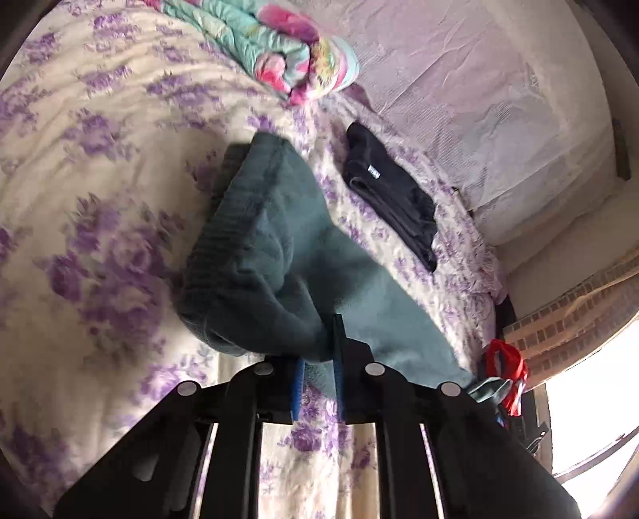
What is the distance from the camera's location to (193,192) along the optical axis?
121 mm

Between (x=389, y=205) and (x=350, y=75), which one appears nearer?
(x=389, y=205)

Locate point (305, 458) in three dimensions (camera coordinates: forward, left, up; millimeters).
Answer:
(113, 7, -118)

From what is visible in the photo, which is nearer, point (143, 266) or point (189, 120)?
point (143, 266)

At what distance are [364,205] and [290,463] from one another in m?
0.325

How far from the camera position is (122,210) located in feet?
0.284

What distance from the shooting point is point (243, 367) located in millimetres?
117

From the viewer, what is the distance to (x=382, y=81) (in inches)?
21.79

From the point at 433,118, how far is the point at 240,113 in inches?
25.41

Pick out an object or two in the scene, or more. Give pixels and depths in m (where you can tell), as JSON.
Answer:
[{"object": "bed", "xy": [100, 224]}, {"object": "folded dark garment", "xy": [391, 196], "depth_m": 0.378}, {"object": "rolled floral quilt", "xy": [280, 52], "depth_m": 0.238}]

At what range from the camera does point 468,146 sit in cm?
58.8

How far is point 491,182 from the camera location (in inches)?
24.88

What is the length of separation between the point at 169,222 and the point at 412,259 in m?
0.365

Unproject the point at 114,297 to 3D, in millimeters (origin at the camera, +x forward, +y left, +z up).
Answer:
(71, 79, -14)

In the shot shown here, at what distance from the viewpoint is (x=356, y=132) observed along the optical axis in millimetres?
420

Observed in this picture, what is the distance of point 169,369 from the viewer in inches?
3.16

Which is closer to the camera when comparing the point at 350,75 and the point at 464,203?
the point at 350,75

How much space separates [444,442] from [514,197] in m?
0.937
